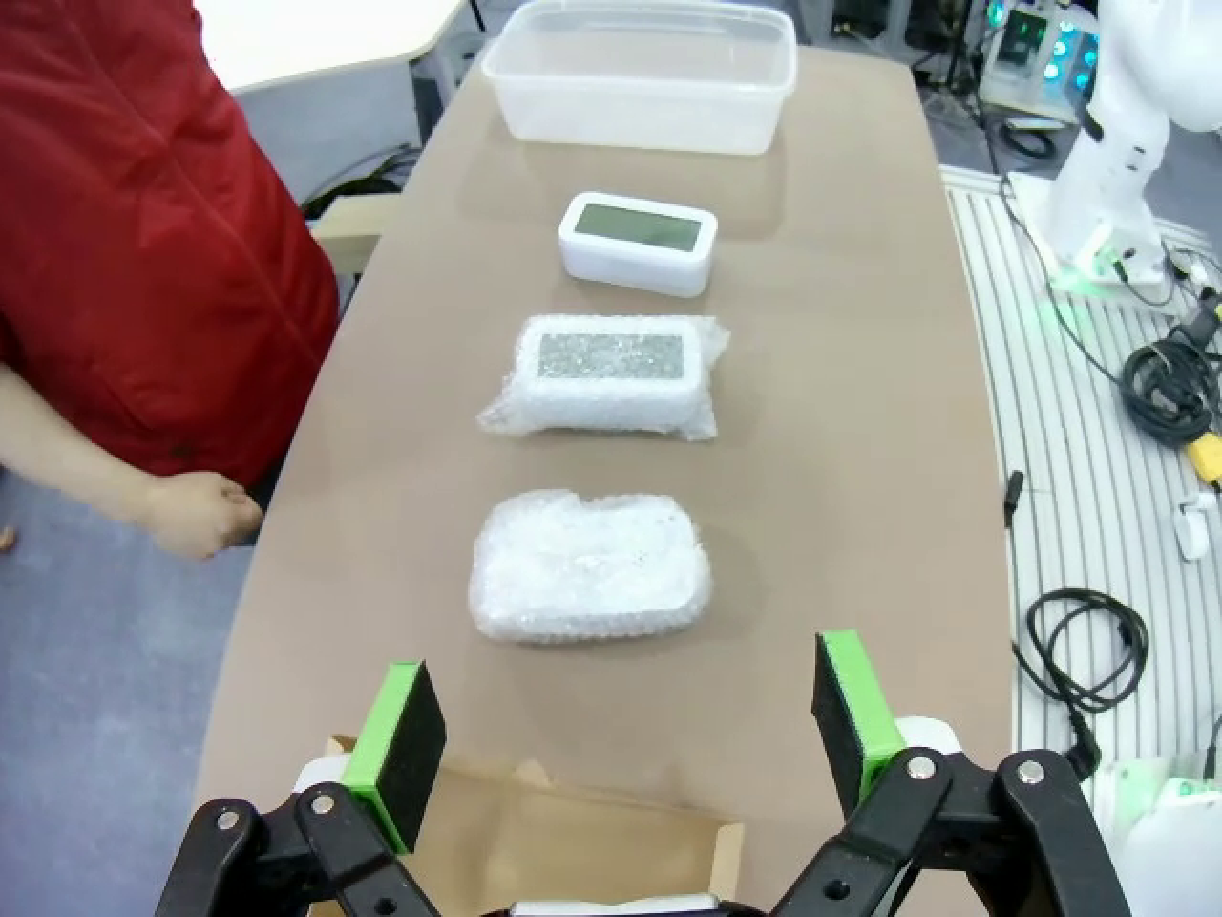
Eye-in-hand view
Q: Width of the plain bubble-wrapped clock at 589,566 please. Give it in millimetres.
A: roughly 90 mm
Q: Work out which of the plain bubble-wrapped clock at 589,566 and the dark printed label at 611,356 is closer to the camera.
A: The plain bubble-wrapped clock is closest.
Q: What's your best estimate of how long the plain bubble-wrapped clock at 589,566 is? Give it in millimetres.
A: Roughly 152 mm at its longest.
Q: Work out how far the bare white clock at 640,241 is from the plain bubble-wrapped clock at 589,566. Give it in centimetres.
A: They're about 30.2 cm apart.
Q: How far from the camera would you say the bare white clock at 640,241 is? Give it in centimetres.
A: Depth: 58.3 cm.
